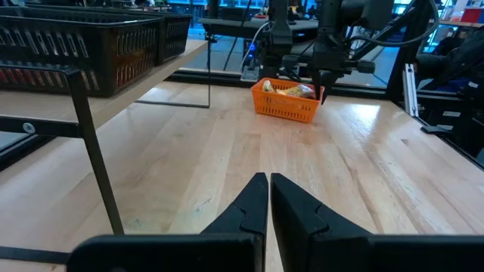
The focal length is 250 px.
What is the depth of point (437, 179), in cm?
37.6
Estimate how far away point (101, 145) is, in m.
0.407
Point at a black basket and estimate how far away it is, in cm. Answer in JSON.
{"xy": [103, 42], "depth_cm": 16.1}
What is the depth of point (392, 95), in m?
0.696
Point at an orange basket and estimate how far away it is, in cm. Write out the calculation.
Pixel: (293, 108)
Edges: (252, 92), (318, 105)
Span in pixels = √((318 - 252)² + (105 - 92)²) = 67 px
Physical span ≈ 13.8 cm
Depth = focal length × physical span / span in pixels = 250 × 13.8 / 67 = 51.5 cm
